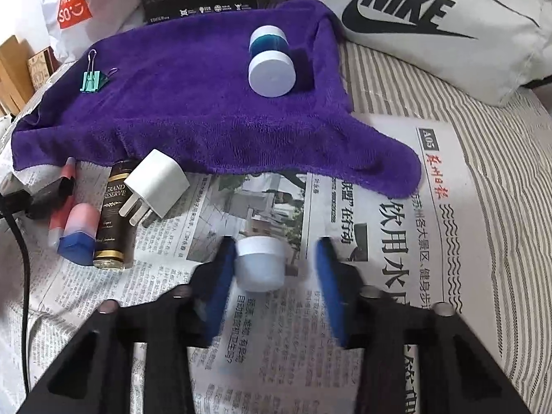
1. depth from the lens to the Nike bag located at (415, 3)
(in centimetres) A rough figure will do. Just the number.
17
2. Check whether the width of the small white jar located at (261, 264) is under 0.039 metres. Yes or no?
Yes.
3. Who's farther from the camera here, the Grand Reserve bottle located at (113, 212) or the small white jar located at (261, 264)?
Grand Reserve bottle
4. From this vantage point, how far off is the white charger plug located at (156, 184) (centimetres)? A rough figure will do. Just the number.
13
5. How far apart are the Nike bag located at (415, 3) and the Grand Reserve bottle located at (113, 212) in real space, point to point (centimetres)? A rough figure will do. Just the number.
31
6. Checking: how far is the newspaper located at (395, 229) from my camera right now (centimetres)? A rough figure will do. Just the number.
13
